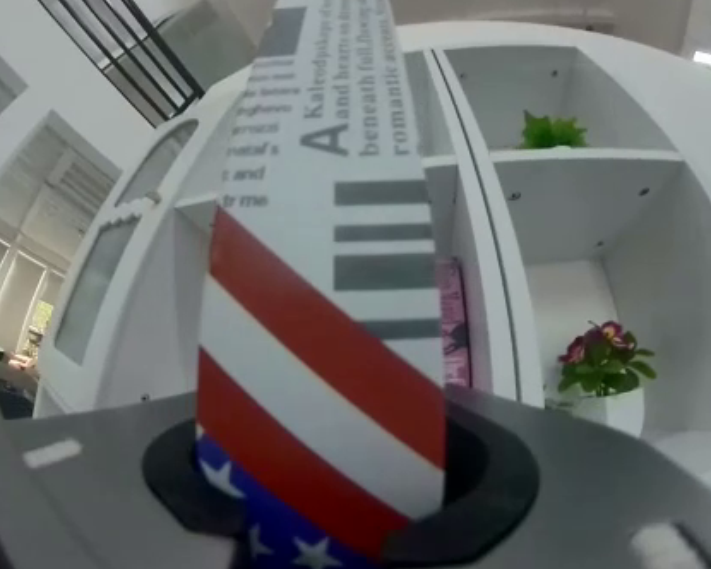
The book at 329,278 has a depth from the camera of 4.9 cm.
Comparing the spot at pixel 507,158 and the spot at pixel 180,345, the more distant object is the spot at pixel 180,345.
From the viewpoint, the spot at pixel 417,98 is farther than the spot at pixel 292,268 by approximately 37.8 cm.
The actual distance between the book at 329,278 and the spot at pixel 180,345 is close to 40.1 cm.
